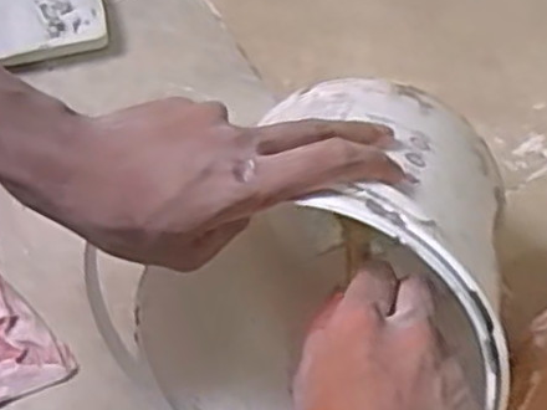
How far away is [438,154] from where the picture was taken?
1.502ft

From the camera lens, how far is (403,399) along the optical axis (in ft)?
1.18

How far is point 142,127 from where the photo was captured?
1.209ft

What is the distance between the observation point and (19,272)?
585 mm

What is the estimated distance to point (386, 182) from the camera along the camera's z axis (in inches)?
15.13

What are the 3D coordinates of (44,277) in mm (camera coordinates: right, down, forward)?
(-173, 55, 588)

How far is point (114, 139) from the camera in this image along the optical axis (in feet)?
1.19

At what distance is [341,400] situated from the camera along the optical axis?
35.8 cm

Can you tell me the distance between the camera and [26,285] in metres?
0.58

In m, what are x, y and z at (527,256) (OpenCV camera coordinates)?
(0.181, 0.036, 0.638)

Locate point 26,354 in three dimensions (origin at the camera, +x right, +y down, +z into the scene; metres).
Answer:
(-0.180, 0.109, 0.572)

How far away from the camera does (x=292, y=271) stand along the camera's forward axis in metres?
0.59
